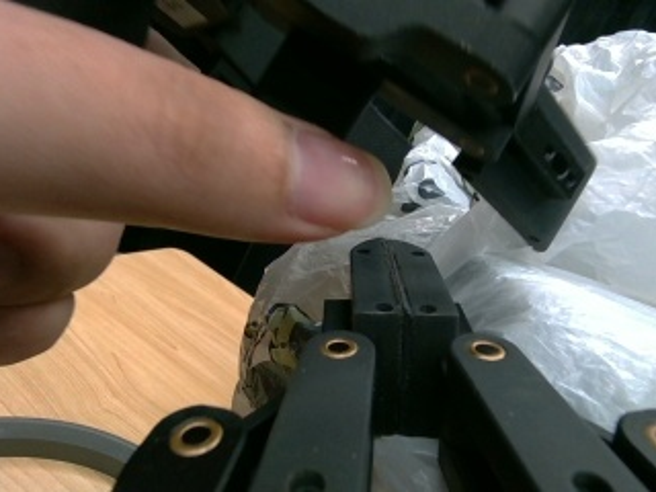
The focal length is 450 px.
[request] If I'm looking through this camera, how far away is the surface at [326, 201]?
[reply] 6.0 centimetres.
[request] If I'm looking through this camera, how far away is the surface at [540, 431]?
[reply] 6.3 centimetres.
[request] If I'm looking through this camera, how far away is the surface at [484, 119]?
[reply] 7.0 centimetres.
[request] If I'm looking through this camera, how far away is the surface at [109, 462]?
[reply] 31.7 centimetres.
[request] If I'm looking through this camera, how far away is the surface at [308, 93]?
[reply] 7.6 centimetres.
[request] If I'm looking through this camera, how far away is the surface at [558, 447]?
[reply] 6.0 centimetres.
